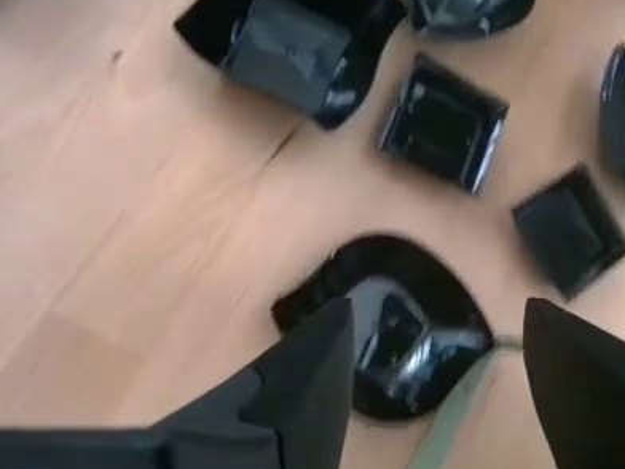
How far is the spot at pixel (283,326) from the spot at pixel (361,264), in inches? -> 1.9in.
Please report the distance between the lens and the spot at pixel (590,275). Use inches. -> 11.0in.
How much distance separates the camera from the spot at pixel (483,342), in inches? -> 10.0in.
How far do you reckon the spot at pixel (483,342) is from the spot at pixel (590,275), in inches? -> 3.3in.
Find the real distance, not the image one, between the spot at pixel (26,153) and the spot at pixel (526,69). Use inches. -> 10.8in.
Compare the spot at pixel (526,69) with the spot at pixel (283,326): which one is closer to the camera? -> The spot at pixel (283,326).
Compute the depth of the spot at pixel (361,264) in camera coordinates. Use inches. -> 9.8in.
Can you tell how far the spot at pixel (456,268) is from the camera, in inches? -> 11.0in.
